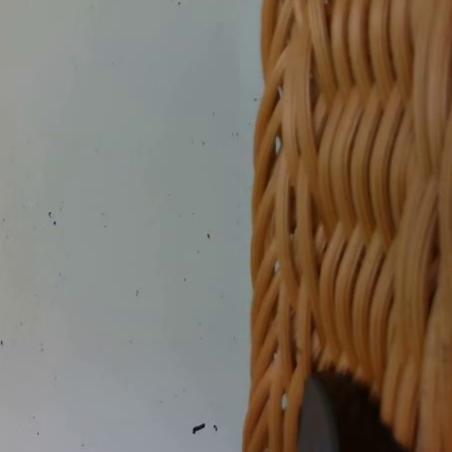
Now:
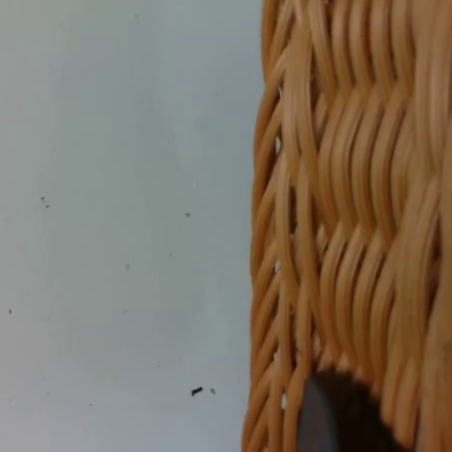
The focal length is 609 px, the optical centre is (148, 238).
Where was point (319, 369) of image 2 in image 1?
on the gripper
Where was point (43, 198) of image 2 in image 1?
[51, 214]
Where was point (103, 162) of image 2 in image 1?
[120, 175]
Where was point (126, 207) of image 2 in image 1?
[143, 226]
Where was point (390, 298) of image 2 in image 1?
on the gripper
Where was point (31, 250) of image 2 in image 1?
[33, 273]
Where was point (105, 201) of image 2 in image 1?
[119, 219]
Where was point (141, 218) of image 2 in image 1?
[158, 239]
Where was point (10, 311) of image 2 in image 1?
[5, 342]
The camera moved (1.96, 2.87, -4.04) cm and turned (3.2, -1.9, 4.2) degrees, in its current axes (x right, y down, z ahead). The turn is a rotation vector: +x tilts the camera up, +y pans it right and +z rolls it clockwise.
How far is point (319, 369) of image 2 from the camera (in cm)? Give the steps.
Match in image 1: it moves with the camera, so can't triangulate
Estimated depth ≈ 11.4 cm
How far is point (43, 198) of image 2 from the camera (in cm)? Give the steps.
Match in image 1: (51, 214)
Lens distortion: small
Without the rotation = (51, 214) rotated by (-3.2, 1.9, -4.2) degrees = (71, 254)
Shift in y = 254 - 198 = 56 px
Pixels from centre = 254 - 238 = 16 px
Depth = (focal length * move down - pixels from centre * move ahead) / shift = (609 * 2.87 - 16 * (-4.04)) / 56 = (1747.83 - (-64.64)) / 56 = 1812.47 / 56 = 32.4 cm
